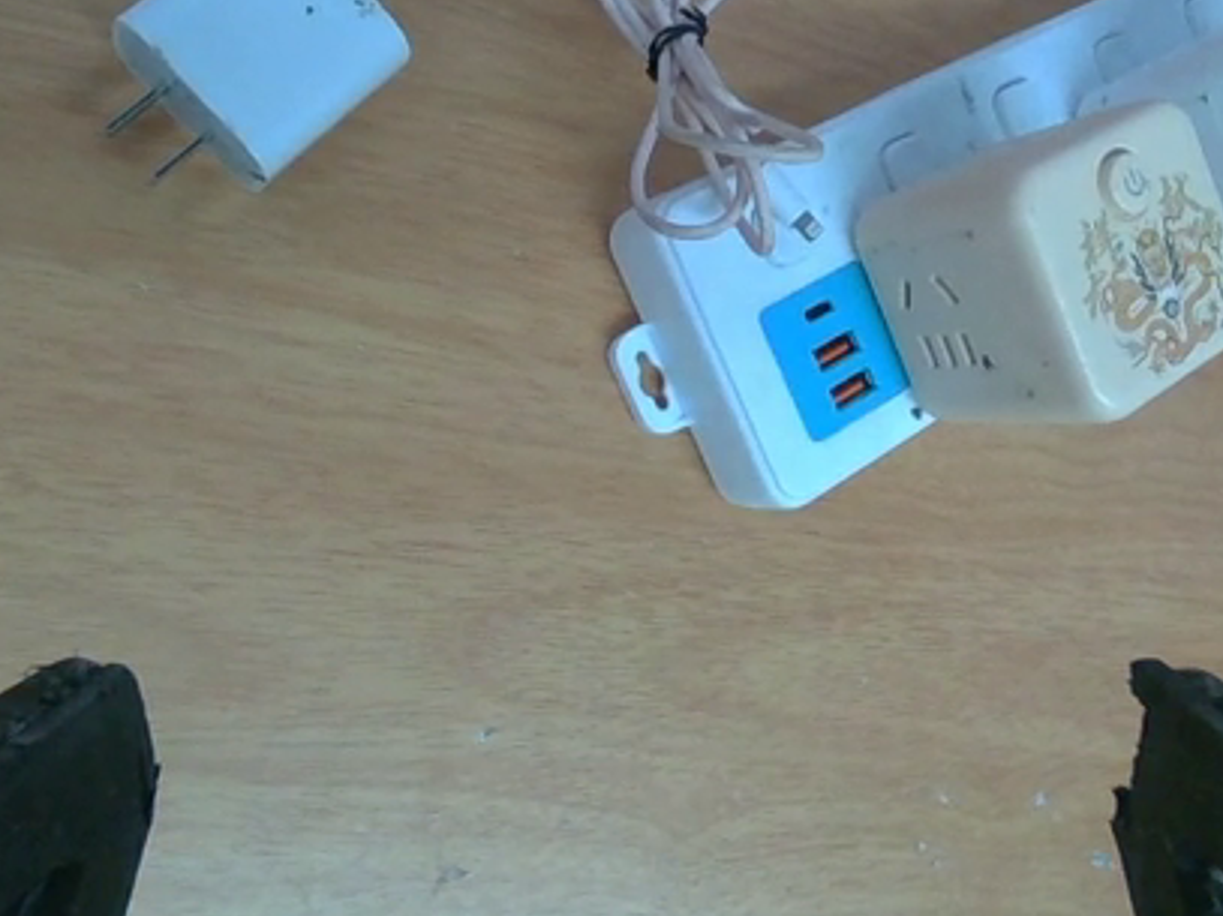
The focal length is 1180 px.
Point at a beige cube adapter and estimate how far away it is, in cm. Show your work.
Location: (1056, 280)
Edges: (1009, 145), (1116, 419)
Apparent size = √((1116 − 1009)² + (419 − 145)²) = 294 px
Physical size ≈ 6.0 cm
Distance from the camera = focal length × physical size / apparent size = 1180 × 6.0 / 294 = 24.1 cm
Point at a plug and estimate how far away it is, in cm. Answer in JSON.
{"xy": [265, 37], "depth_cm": 23.3}
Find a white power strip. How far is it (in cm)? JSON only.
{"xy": [701, 370], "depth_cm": 27.1}
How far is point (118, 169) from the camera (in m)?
0.243
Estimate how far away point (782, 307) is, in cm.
27.3
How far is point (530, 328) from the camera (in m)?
0.278
